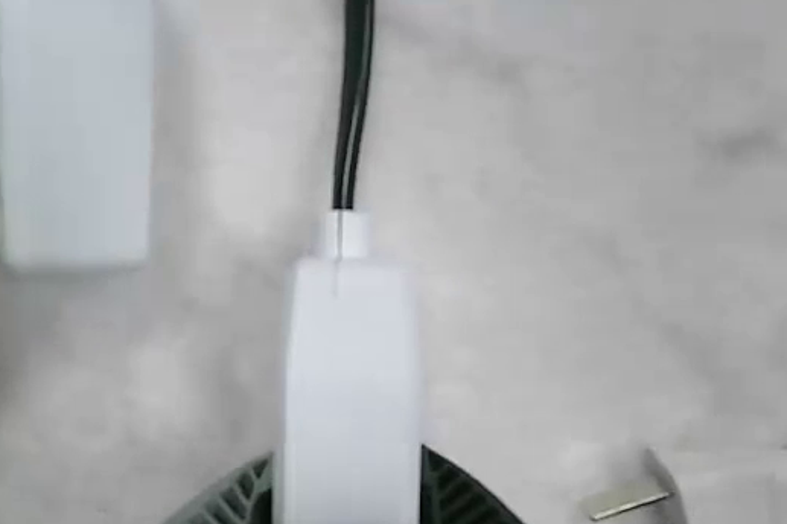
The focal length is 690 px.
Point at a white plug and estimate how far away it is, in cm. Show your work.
Pixel: (349, 393)
Endpoints: (282, 403), (421, 408)
Apparent size = √((421 − 282)² + (408 − 403)²) = 139 px
Physical size ≈ 2.1 cm
Depth = focal length × physical size ÷ apparent size = 690 × 2.1 ÷ 139 = 10.4 cm
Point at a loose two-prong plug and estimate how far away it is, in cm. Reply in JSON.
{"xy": [732, 506], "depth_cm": 12.6}
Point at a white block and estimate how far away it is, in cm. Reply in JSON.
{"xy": [69, 119], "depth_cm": 9.3}
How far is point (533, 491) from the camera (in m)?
0.14
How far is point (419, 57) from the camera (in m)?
0.11
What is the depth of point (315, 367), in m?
0.10
